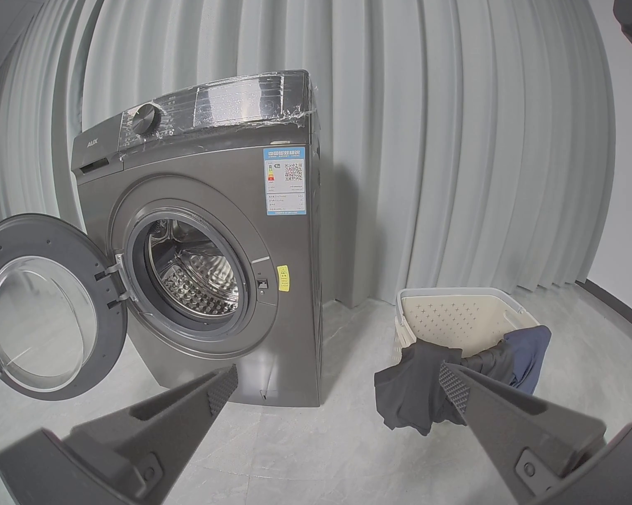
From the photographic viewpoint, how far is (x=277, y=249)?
0.385 meters

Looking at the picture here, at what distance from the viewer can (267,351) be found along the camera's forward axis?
48.1 cm

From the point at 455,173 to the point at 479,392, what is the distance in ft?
3.402

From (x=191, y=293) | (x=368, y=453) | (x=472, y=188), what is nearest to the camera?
(x=368, y=453)

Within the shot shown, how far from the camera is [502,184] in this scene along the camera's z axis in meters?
0.832

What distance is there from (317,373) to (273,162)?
1.618 feet

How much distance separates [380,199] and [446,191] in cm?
30.1

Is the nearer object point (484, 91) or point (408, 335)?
point (408, 335)

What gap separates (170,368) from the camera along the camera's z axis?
0.551m

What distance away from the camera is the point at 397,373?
1.280ft

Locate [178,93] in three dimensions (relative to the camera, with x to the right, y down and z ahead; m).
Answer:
(-0.244, -0.279, 0.291)

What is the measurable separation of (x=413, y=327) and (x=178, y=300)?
713 millimetres

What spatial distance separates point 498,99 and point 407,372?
1263mm

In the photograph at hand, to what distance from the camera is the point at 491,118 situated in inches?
27.39

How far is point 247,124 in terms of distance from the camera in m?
0.300

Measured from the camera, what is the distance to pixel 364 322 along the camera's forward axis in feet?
3.207

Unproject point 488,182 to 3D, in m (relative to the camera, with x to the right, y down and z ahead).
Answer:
(0.835, -0.356, 0.836)

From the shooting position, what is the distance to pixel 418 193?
2.853 feet

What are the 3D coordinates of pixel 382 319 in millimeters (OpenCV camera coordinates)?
(321, 328, 988)

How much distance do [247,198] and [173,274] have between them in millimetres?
513

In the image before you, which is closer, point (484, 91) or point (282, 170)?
point (282, 170)

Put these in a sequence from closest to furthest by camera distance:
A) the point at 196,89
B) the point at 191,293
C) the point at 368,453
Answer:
the point at 196,89 < the point at 368,453 < the point at 191,293

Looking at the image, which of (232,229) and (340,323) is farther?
(340,323)
